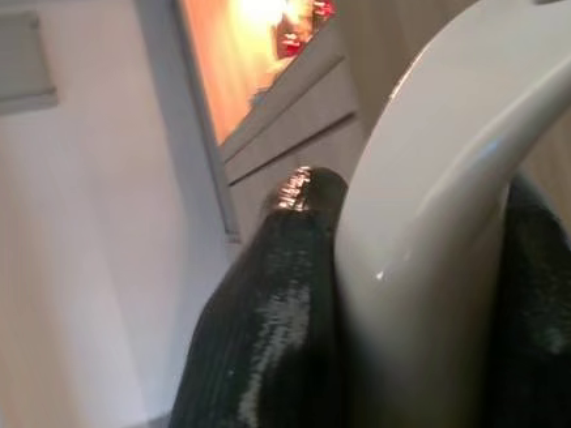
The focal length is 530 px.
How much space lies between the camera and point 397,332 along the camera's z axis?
0.195ft

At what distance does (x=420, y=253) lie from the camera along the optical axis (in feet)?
0.184

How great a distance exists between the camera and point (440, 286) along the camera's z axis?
0.057 metres

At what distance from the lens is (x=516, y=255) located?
6.2 cm

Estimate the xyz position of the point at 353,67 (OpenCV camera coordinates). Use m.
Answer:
(0.106, -0.229, 0.804)

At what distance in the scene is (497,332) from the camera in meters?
0.060

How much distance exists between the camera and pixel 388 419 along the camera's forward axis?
6.4 cm

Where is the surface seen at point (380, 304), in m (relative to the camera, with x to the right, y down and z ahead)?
(0.011, 0.010, 0.060)

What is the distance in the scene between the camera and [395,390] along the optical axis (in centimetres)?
6.2

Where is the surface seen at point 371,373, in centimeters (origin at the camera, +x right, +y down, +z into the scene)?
(1.0, 1.9, 6.3)

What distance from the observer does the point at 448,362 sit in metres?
0.061

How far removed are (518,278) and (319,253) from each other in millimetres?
24

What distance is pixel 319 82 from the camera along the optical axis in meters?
0.945
